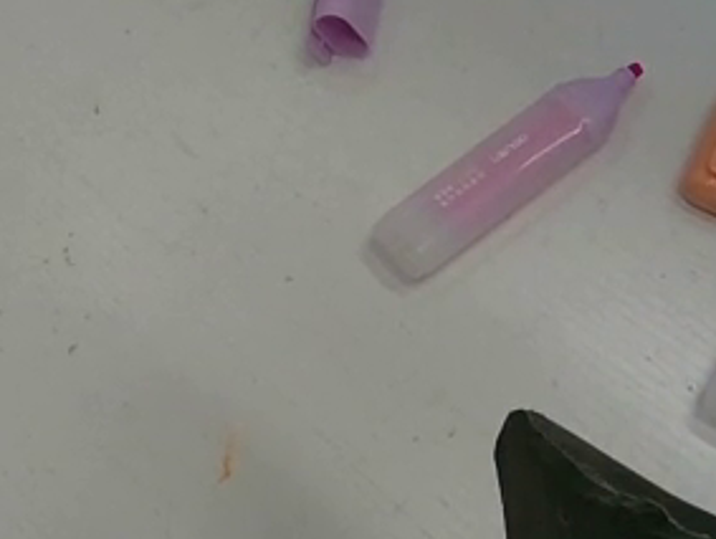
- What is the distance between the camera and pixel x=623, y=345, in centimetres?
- About 29.8 cm
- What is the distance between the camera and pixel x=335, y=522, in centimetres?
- About 28.0 cm
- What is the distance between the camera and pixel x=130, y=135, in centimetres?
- About 34.0 cm
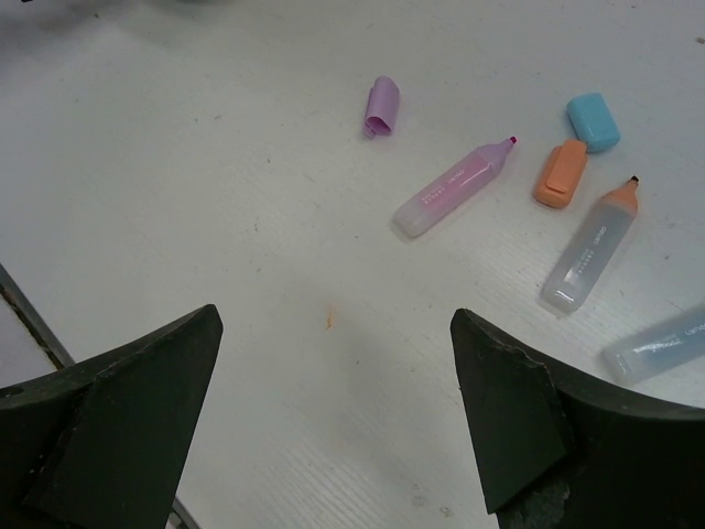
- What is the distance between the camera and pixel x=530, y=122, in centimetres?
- About 31.4 cm
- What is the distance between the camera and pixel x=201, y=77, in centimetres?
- About 37.5 cm
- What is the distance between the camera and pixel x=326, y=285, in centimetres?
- About 29.3 cm
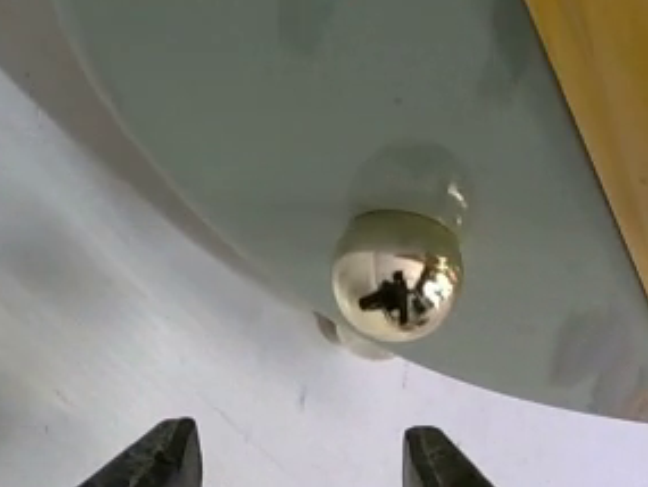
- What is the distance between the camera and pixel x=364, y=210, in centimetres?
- About 14.8 cm
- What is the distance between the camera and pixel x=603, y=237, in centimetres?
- About 13.8 cm
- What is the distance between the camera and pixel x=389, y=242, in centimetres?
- About 14.5 cm
